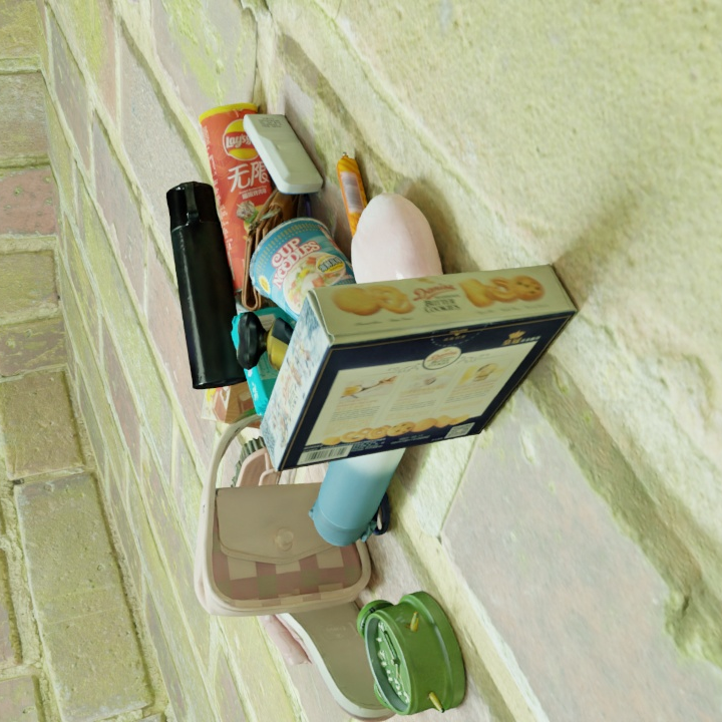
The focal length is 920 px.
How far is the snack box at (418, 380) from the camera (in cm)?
66.0
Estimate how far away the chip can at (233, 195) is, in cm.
109.4
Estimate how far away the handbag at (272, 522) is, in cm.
104.8
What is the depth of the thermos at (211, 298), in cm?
109.5
